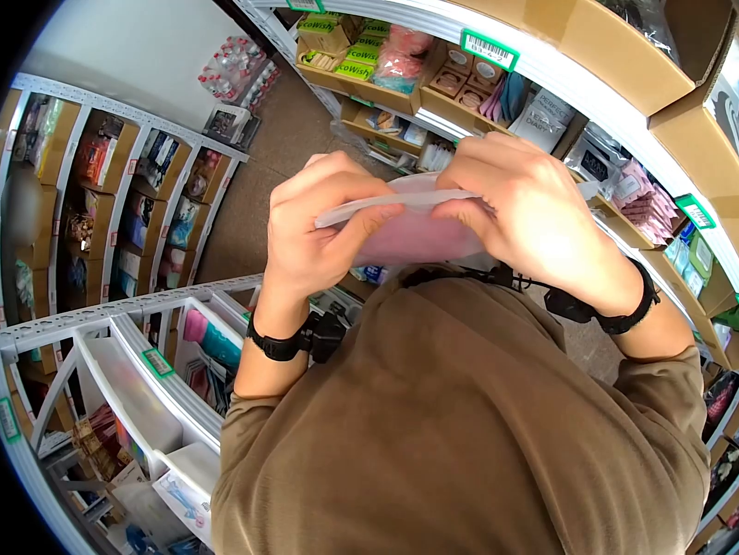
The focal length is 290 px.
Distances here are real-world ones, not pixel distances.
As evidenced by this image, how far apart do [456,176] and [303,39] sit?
0.600 m

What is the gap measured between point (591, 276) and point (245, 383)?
379 mm

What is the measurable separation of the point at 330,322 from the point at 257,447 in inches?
5.87

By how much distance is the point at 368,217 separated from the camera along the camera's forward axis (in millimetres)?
198

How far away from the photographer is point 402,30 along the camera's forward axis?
356 mm

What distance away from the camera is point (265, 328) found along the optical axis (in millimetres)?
267

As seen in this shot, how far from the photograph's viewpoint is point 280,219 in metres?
0.178

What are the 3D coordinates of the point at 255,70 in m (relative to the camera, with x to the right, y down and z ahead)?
(-0.771, -1.279, 1.345)

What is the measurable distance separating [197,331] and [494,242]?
0.739 meters

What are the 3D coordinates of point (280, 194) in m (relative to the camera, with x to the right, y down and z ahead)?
(-0.064, -0.057, 0.189)

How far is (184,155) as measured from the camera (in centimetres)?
111.5

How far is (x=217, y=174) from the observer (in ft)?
4.777

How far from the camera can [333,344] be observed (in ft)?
0.938

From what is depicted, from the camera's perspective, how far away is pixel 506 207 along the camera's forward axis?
147 millimetres

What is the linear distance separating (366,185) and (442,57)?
19.73 inches

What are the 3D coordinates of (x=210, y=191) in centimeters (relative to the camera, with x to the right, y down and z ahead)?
(-97.3, -50.4, 146.8)

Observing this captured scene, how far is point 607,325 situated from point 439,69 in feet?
1.869

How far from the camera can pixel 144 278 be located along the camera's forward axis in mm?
1249

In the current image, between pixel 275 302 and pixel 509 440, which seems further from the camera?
pixel 275 302
